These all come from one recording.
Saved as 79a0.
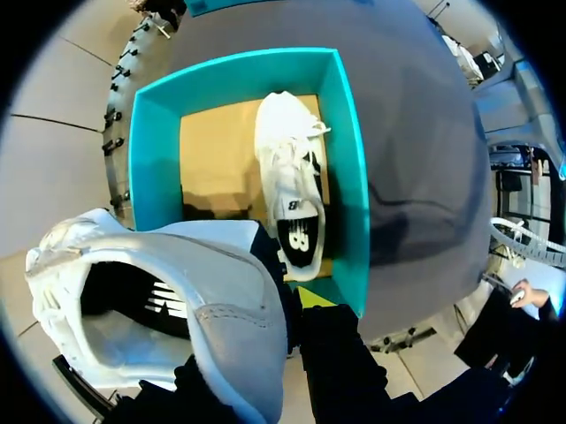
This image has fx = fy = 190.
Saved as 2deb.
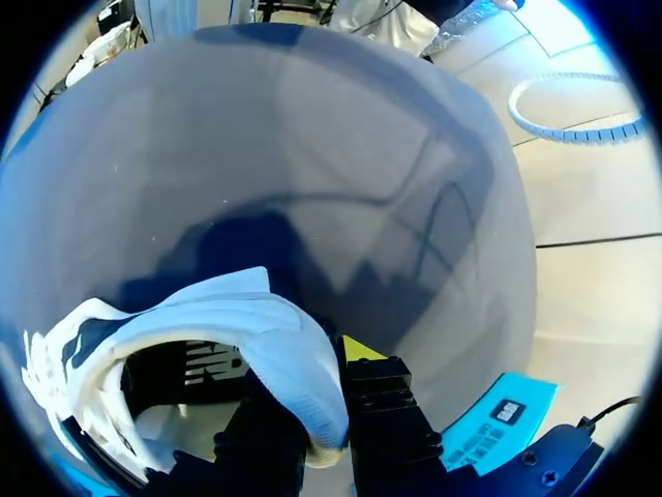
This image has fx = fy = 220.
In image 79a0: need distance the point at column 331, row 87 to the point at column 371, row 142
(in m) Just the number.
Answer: 0.151
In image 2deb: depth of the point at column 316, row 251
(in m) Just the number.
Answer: 0.172
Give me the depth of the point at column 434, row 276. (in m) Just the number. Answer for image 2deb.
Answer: 0.217
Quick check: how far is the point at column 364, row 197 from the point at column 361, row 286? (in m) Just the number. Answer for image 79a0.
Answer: 0.112
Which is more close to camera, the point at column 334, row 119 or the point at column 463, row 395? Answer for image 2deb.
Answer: point at column 334, row 119
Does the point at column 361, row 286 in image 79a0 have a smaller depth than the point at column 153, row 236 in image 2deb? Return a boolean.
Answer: false
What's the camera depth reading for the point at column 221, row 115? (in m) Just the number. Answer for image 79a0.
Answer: 0.306
